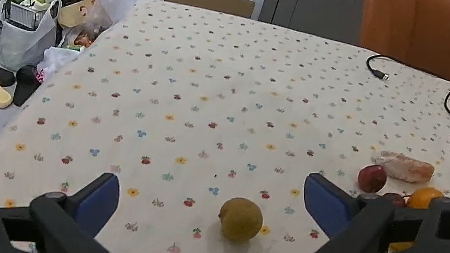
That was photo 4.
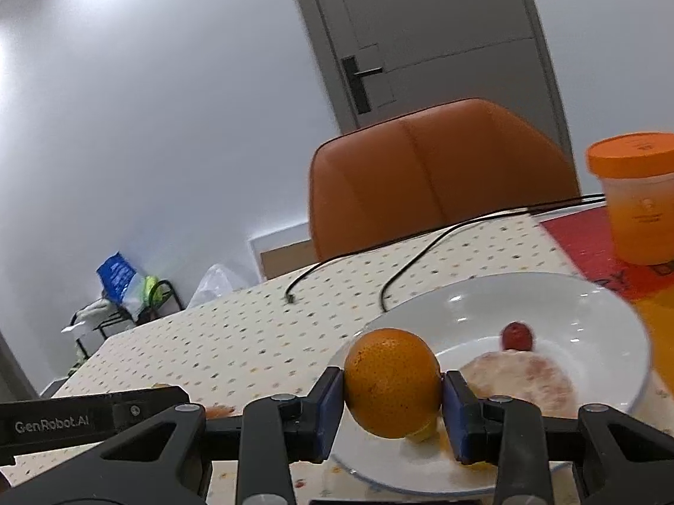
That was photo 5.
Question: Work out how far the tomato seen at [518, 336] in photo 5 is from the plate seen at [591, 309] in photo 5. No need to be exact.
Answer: 5 centimetres.

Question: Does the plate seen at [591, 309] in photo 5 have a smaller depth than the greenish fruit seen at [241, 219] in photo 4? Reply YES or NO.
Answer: NO.

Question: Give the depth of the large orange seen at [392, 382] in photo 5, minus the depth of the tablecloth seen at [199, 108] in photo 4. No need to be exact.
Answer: -18 centimetres.

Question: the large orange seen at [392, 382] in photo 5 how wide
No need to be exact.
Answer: 3 centimetres.

